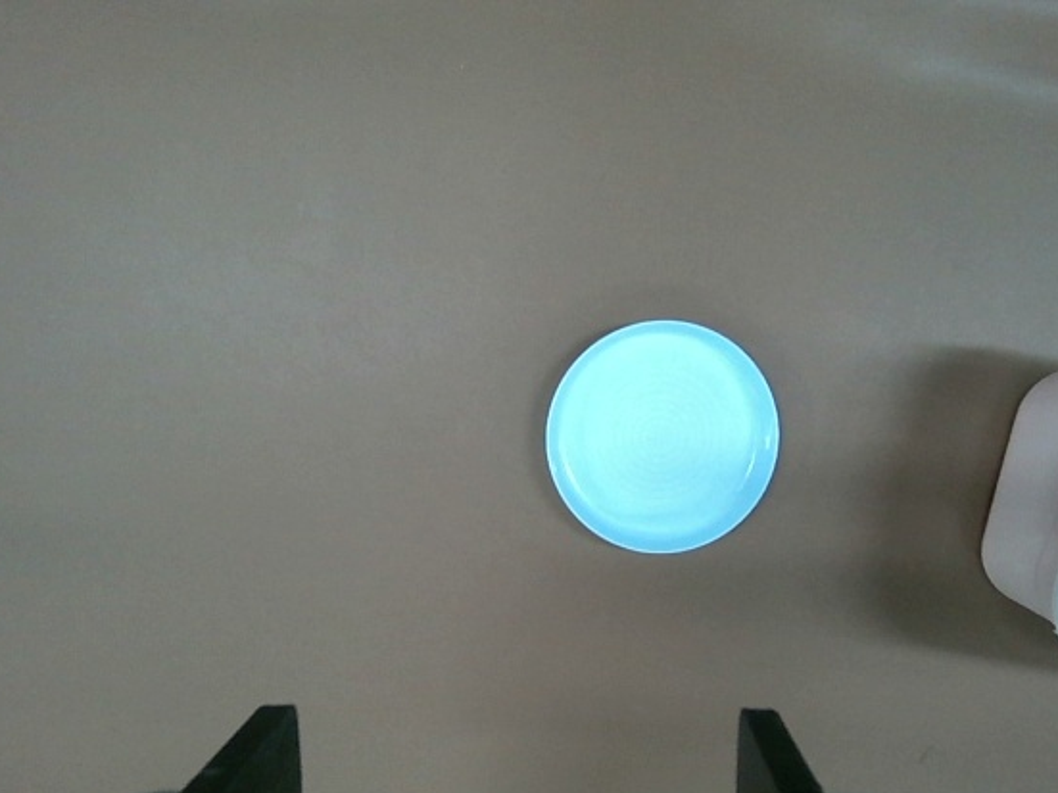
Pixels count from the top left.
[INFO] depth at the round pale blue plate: 60.4 cm.
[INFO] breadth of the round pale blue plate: 18.6 cm.
